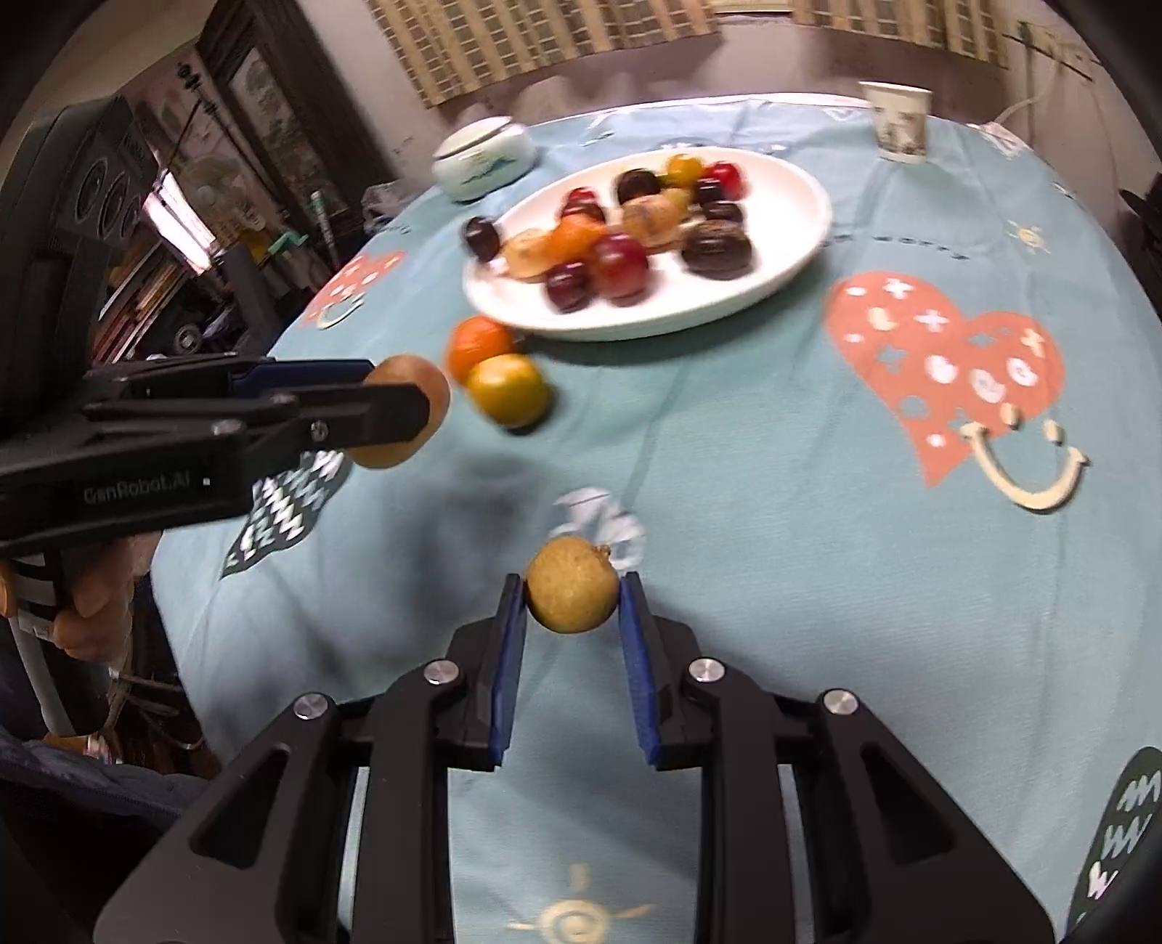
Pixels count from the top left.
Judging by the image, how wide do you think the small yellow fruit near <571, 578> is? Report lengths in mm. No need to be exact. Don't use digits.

Twenty-five millimetres.

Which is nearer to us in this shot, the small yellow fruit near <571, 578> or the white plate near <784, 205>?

The small yellow fruit.

